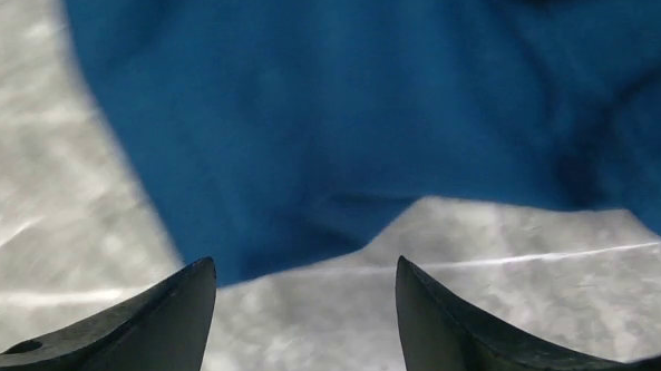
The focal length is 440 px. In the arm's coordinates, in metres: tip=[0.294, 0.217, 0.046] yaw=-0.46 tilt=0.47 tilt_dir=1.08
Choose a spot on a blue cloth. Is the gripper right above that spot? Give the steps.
Blue cloth: pixel (289, 95)
Going straight down, the gripper lands at: (304, 239)
Gap right in the picture ≈ -0.005 m
Gap up in the picture ≈ 0.055 m
Picture right, in the arm's axes = (cos(yaw), sin(yaw)) = (cos(-0.46), sin(-0.46)) = (0.896, -0.444)
Picture up, in the arm's axes = (-sin(yaw), cos(yaw)) = (0.444, 0.896)
Move = gap right * picture right + gap up * picture up = -0.005 * (0.896, -0.444) + 0.055 * (0.444, 0.896) = (0.020, 0.052) m
Target = tip + move = (0.294, 0.217) + (0.020, 0.052) = (0.314, 0.269) m
Distance to move = sqrt(0.020^2 + 0.052^2) = 0.056 m
Lined up (within 0.02 m)? 0.056 >= 0.02, so no
